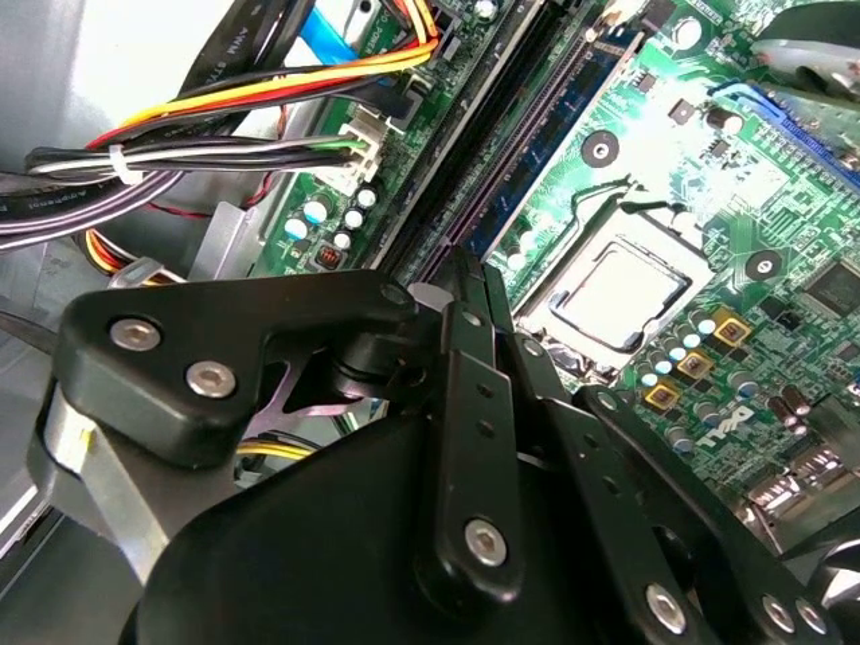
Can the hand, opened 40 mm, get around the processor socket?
no
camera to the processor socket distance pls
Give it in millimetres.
I'd say 188 mm.
